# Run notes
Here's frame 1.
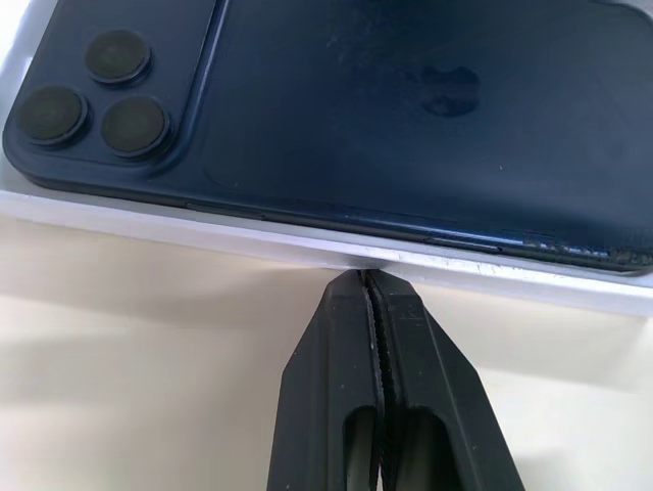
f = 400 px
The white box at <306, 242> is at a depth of 89mm.
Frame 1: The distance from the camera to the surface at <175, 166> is 92mm.
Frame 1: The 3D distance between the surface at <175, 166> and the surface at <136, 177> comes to 9mm.
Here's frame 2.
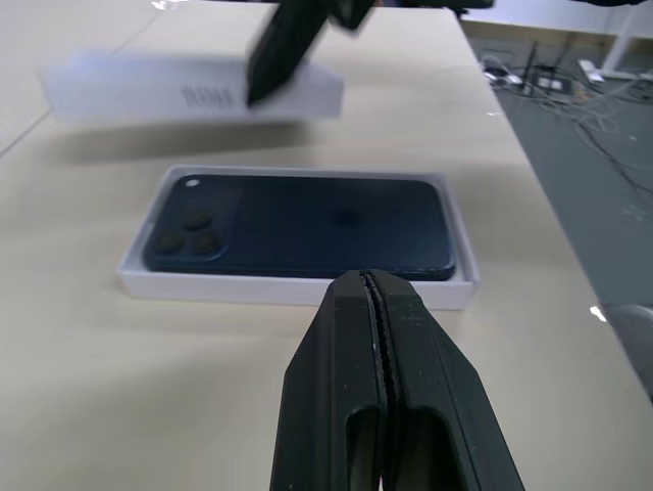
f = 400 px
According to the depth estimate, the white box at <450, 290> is 191mm from the camera.
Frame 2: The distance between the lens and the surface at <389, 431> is 61mm.
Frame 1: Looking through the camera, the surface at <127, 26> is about 102mm away.
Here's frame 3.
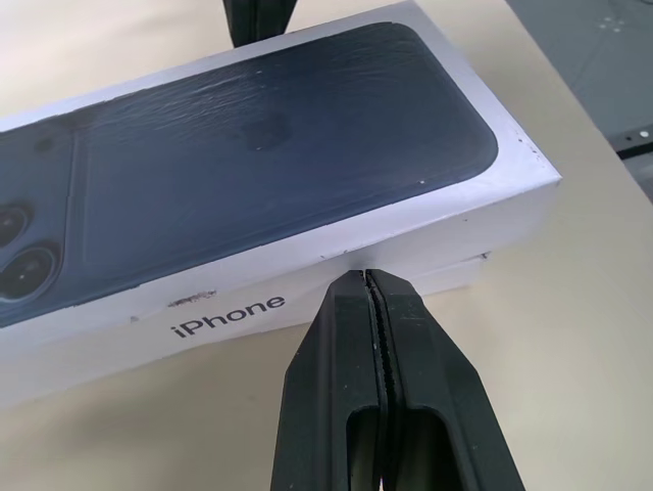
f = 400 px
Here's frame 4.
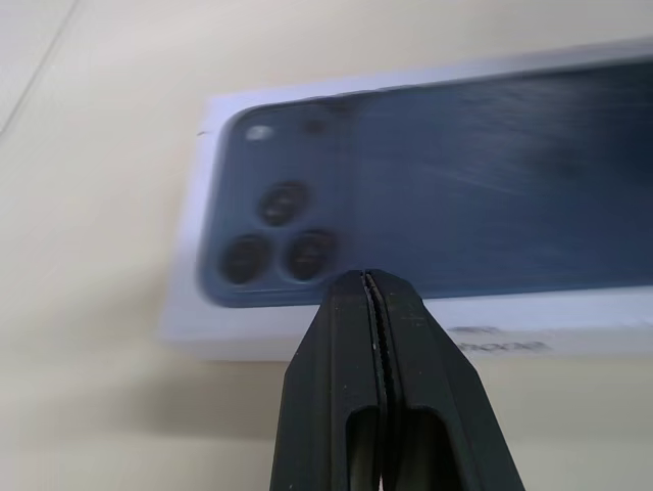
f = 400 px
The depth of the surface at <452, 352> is 68mm.
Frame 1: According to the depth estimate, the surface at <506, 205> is 91mm from the camera.
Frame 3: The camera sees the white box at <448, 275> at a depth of 118mm.
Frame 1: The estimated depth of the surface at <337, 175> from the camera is 92mm.
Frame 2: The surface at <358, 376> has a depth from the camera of 61mm.
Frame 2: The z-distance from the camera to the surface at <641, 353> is 184mm.
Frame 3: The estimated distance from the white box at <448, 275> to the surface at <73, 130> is 122mm.
